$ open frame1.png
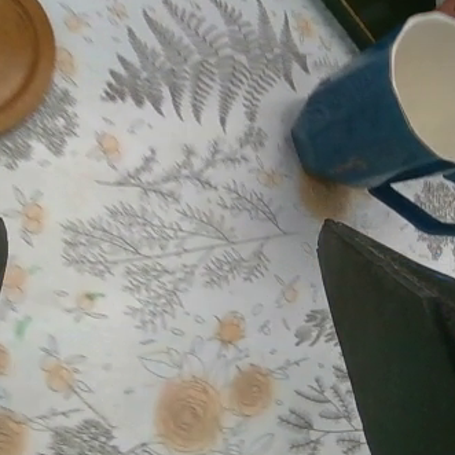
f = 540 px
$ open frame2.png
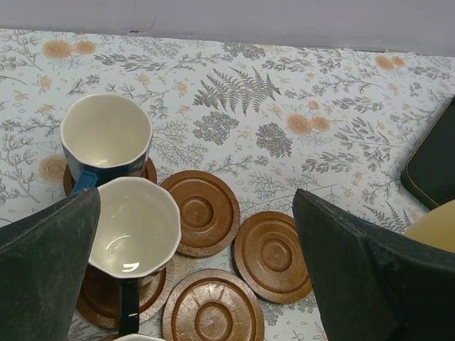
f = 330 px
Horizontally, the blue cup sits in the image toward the left.
